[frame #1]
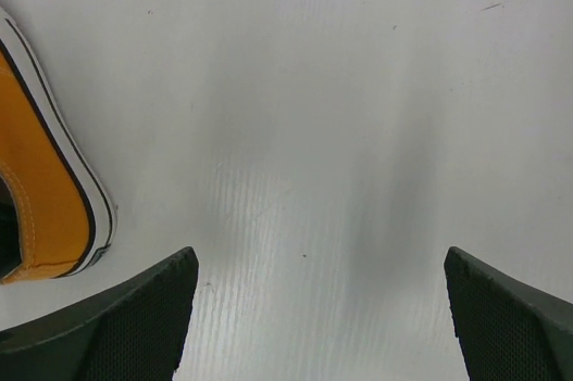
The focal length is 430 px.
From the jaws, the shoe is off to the left as seen in the photo.
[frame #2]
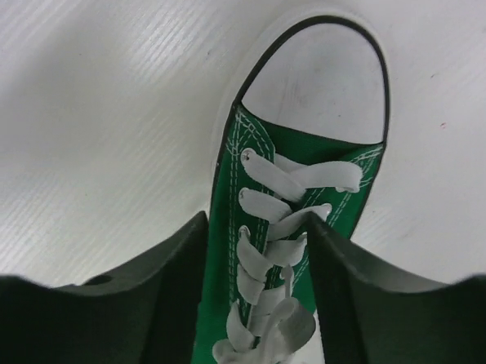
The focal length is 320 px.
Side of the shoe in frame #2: right.
